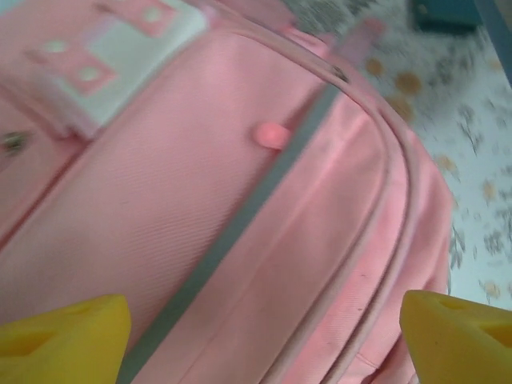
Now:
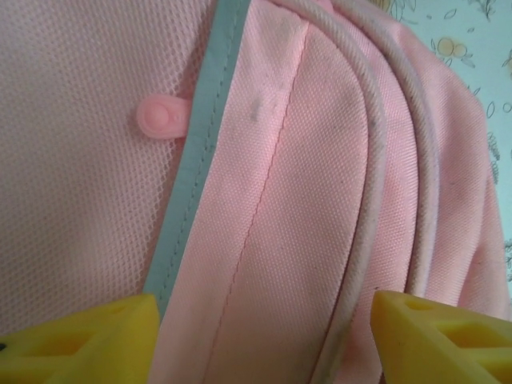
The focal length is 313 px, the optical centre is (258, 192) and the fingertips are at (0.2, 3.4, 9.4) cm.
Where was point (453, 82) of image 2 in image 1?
[437, 175]
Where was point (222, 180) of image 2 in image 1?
[296, 178]
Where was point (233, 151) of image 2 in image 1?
[307, 165]
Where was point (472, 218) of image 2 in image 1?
[431, 257]
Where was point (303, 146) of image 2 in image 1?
[345, 172]
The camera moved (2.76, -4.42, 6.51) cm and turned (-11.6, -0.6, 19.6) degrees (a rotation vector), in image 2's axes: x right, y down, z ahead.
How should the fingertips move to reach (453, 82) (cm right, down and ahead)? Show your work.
In image 1: (437, 175)
Lens distortion: small
With the camera's turn undone = (437, 175) rotated by (11.6, 0.6, -19.6) degrees = (423, 46)
Disparity in y = 46 - 82 = -36 px
Pixels from centre = 46 - 192 = -146 px
Depth = (focal length · move down - pixels from centre · move ahead) / disparity = (313 · (-4.42) - (-146) · 6.51) / (-36) = (-1383.46 - (-950.46)) / (-36) = -433 / (-36) = 12.0 cm
Right of the camera = (x - centre x) · depth / focal length = (453 - 258) · 12.0 / 313 = 7.5 cm
Down from the camera = (y - centre y) · depth / focal length = (82 - 192) · 12.0 / 313 = -4.2 cm
Offset = (right, down, depth) - fingertips = (7.5, -4.2, 12.0) - (0.2, 3.4, 9.4) = (7.3, -7.6, 2.6) cm
If I closed now, would that point be between the fingertips? no
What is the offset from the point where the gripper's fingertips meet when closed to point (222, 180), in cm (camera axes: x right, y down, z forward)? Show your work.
In image 1: (296, 178)
Lens distortion: small
With the camera's turn undone = (296, 178) rotated by (11.6, 0.6, -19.6) degrees = (282, 101)
Disparity in y = 101 - 180 = -79 px
Pixels from centre = 101 - 192 = -91 px
Depth = (focal length · move down - pixels from centre · move ahead) / disparity = (313 · (-4.42) - (-91) · 6.51) / (-79) = (-1383.46 - (-592.41)) / (-79) = -791.05 / (-79) = 10.0 cm
Right of the camera = (x - centre x) · depth / focal length = (222 - 258) · 10.0 / 313 = -1.2 cm
Down from the camera = (y - centre y) · depth / focal length = (180 - 192) · 10.0 / 313 = -0.4 cm
Offset = (right, down, depth) - fingertips = (-1.2, -0.4, 10.0) - (0.2, 3.4, 9.4) = (-1.4, -3.8, 0.6) cm
If I closed now, would that point be between the fingertips? no
